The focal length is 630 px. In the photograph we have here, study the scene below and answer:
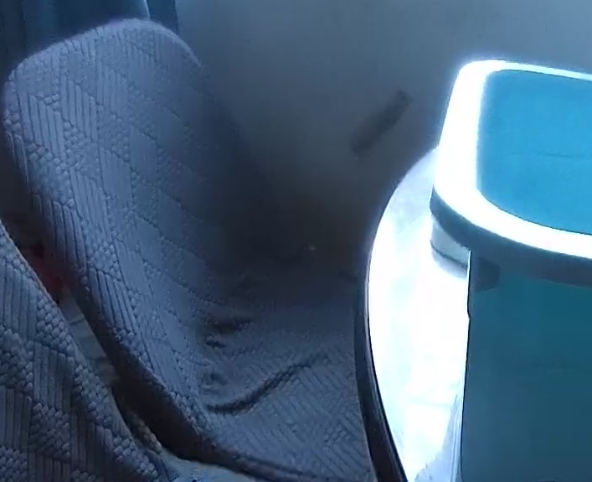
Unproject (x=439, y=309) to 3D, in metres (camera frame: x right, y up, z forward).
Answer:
(0.099, -0.047, 0.429)

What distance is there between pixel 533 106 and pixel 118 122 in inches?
21.76

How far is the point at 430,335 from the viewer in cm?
40.5

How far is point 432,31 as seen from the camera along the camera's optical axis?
90.1 centimetres

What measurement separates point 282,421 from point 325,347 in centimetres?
15.0

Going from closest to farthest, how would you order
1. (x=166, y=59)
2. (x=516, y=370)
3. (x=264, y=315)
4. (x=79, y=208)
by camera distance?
(x=516, y=370), (x=79, y=208), (x=166, y=59), (x=264, y=315)

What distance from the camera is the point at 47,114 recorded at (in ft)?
2.158

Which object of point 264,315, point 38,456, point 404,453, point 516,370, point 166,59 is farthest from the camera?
point 264,315

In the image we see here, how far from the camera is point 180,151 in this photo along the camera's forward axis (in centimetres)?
85.7

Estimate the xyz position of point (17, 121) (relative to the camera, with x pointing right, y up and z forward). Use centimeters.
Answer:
(-29.7, 13.5, 62.1)

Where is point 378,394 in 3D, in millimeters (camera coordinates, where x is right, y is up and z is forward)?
(48, -89, 360)

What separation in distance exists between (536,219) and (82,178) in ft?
1.659

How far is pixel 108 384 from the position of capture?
2.254 ft

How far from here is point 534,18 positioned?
0.837 m

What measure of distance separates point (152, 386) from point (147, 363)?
26mm

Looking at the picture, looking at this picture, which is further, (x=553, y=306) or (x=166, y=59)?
(x=166, y=59)

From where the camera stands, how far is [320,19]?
953 millimetres

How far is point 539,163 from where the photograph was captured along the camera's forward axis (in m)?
0.353

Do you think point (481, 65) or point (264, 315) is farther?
point (264, 315)

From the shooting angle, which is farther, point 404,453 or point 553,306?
point 404,453

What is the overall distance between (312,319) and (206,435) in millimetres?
276

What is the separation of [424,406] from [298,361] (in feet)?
1.638

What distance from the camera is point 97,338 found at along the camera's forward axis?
2.218 feet
